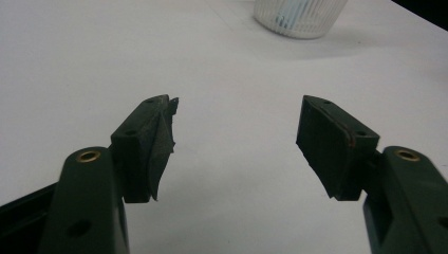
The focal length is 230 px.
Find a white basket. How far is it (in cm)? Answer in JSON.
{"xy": [299, 18], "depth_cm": 30.1}
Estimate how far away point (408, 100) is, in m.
0.278
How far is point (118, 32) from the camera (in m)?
0.251
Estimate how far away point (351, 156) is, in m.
0.076
